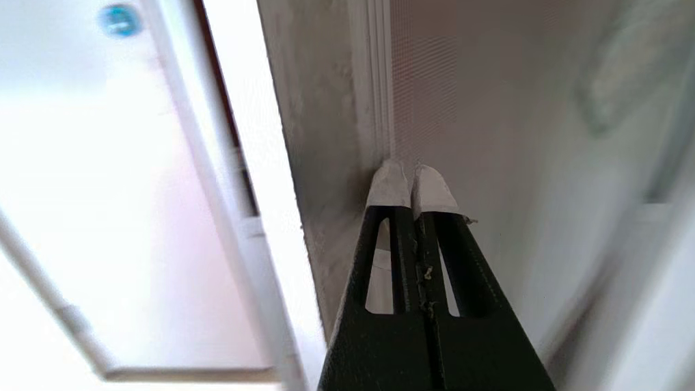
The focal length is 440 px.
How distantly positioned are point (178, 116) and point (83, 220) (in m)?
0.388

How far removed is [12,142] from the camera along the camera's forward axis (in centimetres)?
91.7

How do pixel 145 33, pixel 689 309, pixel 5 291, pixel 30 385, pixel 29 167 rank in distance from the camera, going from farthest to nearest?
pixel 30 385
pixel 5 291
pixel 29 167
pixel 145 33
pixel 689 309

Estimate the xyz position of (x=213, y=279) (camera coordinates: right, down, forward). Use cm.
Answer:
(-33.5, 21.0, 112.7)

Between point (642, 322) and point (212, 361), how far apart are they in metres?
1.127

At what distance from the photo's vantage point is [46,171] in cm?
95.7

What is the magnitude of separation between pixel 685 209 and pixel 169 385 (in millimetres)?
1406

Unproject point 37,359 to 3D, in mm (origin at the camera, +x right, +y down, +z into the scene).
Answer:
(-907, 482, 1343)

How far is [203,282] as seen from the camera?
1136 millimetres

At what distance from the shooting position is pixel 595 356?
847mm

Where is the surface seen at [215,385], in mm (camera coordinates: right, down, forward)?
(-401, 575, 1369)

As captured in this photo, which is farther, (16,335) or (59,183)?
(16,335)

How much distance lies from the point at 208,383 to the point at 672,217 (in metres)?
1.282

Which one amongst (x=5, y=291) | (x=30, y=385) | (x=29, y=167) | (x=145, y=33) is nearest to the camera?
(x=145, y=33)

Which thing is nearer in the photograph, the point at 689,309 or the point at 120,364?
the point at 689,309

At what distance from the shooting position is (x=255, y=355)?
1316mm

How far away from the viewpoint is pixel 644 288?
2.360 feet

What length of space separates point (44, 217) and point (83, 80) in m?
0.394

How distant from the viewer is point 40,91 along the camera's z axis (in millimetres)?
844

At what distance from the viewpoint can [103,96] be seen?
84.1 cm

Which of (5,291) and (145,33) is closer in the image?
(145,33)

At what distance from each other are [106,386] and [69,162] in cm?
82.7

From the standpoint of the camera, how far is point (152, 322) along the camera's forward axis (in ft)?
4.090
